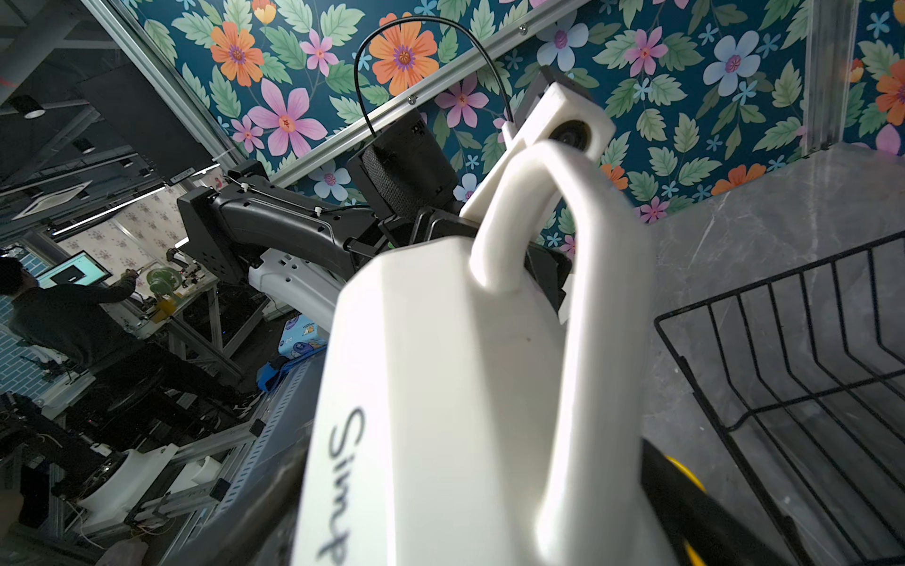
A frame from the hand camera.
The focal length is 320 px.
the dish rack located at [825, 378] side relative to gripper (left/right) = right
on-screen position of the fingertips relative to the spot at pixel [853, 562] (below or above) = above
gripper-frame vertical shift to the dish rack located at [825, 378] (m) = down by 0.142
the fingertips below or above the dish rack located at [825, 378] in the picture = below
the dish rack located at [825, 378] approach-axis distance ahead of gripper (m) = 0.171
